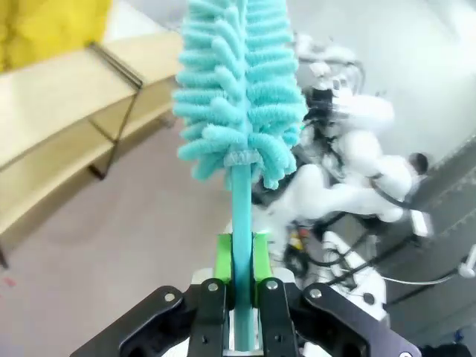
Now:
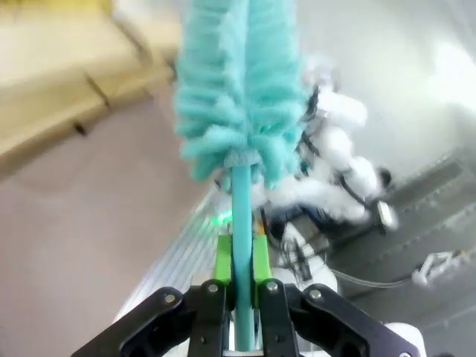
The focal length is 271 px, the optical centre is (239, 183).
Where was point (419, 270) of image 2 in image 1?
[464, 263]
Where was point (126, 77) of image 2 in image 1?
[134, 114]
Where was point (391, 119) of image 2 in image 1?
[420, 100]
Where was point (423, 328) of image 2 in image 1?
out of view
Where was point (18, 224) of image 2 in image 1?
[47, 278]
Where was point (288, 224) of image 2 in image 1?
[328, 230]
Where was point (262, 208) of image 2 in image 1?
[296, 222]
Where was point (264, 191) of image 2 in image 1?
[294, 205]
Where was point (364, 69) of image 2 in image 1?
[384, 53]
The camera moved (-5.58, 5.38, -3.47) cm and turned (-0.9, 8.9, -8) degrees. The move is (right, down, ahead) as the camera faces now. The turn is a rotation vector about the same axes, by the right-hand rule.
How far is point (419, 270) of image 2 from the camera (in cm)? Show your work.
Same point in image 1: (464, 263)
Lens distortion: too large to triangulate
Depth by eye ≈ 116.3 cm
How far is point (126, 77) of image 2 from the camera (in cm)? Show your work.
Same point in image 1: (134, 114)
Lens distortion: too large to triangulate
Depth by eye ≈ 74.6 cm
